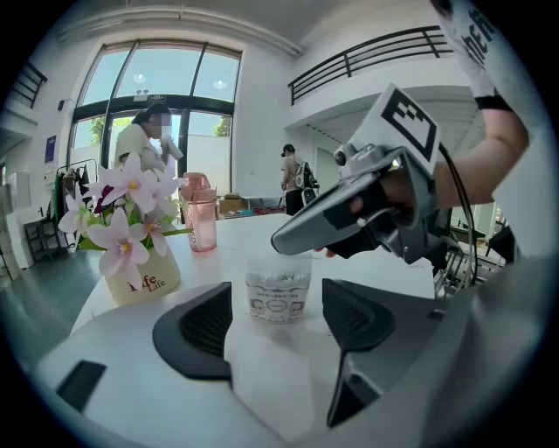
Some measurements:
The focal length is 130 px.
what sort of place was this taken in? a bright indoor room with tall windows
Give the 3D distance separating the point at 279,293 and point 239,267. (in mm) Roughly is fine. approximately 156 mm
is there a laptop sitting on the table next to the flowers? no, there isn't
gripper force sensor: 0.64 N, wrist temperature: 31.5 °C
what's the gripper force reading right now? the gripper force sensor reads 0.64 N.
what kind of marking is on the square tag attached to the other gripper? a black and white fiducial pattern
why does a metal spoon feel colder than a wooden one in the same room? metal conducts heat away from your hand faster than wood does.
